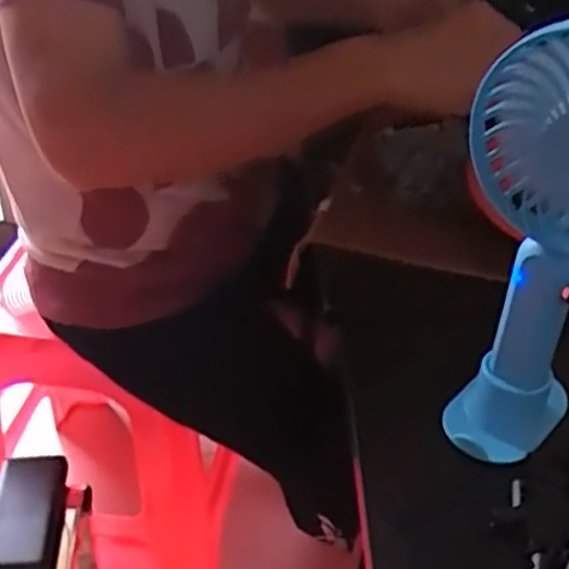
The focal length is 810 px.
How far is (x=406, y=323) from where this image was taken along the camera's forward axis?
0.557 metres

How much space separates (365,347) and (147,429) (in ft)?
1.731

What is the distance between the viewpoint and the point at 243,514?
123.7cm

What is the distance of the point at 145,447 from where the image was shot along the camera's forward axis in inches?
40.85

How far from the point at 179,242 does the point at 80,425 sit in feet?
2.545

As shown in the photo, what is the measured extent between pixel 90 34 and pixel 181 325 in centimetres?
30.7

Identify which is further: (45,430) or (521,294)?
(45,430)

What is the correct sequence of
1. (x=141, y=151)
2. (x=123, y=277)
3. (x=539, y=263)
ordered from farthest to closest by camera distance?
(x=123, y=277), (x=141, y=151), (x=539, y=263)

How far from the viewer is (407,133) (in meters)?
0.725

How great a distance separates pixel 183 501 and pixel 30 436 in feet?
1.267

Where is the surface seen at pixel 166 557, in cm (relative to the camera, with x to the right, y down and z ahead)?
(-16.0, 37.1, 110.0)

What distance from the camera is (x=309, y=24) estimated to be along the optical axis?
93.2 centimetres

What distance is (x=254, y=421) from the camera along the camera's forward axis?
864 millimetres

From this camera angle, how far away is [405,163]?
26.56 inches

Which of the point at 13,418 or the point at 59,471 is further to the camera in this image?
the point at 13,418

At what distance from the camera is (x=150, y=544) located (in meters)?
1.090

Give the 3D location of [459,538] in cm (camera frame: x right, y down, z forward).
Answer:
(8.4, 12.2, 38.3)

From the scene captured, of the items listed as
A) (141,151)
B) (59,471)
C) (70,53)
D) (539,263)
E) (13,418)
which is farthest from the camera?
(13,418)

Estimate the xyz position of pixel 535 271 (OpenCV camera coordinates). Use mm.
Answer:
(123, -6, 394)

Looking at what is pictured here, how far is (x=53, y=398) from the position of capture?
4.561 feet

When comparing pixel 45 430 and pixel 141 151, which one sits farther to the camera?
pixel 45 430

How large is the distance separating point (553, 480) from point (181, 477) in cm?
72.1

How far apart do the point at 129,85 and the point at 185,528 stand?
2.262 feet
